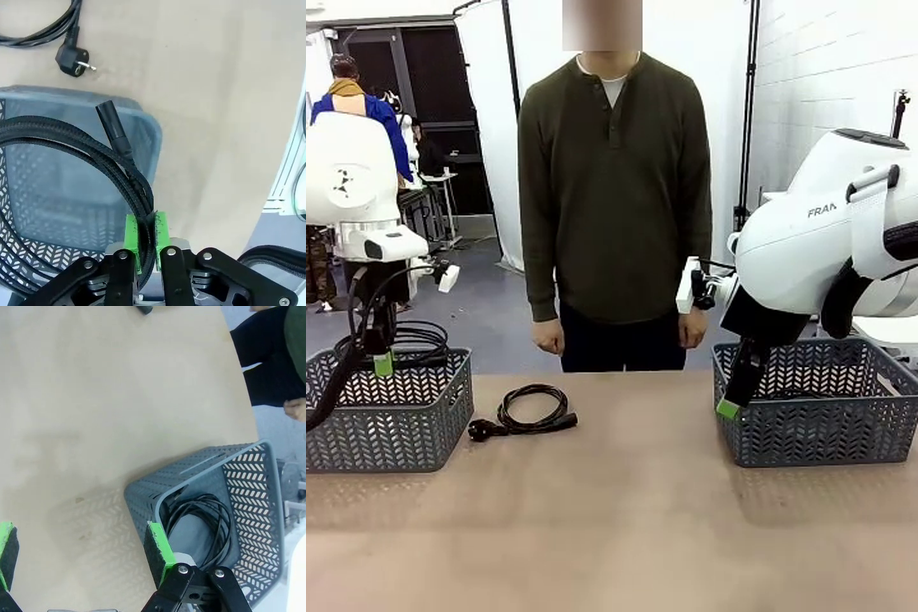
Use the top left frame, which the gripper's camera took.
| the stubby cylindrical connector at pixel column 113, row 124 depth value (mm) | 130 |
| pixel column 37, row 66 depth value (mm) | 273 |
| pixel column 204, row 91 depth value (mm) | 315 |
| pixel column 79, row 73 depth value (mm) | 273 |
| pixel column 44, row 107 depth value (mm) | 294 |
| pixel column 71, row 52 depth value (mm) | 249 |
